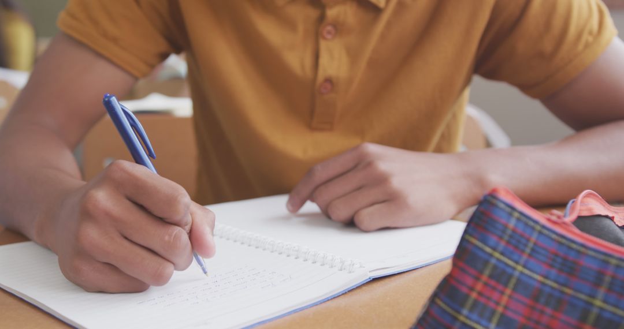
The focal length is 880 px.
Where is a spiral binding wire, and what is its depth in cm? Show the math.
Pixel: (285, 248)
Edges: (215, 229), (363, 266)
Apparent size = √((363 − 215)² + (266 − 229)²) = 153 px
True size ≈ 10.7 cm
Depth = focal length × true size / apparent size = 880 × 10.7 / 153 = 61.5 cm
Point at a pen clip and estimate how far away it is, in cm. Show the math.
Pixel: (138, 130)
Edges: (120, 103), (155, 157)
Apparent size = √((155 − 120)² + (157 − 103)²) = 64 px
True size ≈ 4.3 cm
Depth = focal length × true size / apparent size = 880 × 4.3 / 64 = 59.1 cm
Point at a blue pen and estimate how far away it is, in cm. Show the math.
Pixel: (134, 142)
Edges: (108, 93), (207, 274)
Apparent size = √((207 − 108)² + (274 − 93)²) = 206 px
True size ≈ 13.1 cm
Depth = focal length × true size / apparent size = 880 × 13.1 / 206 = 56.0 cm
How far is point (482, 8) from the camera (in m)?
0.870
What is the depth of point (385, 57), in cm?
91.4
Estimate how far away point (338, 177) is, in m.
0.735
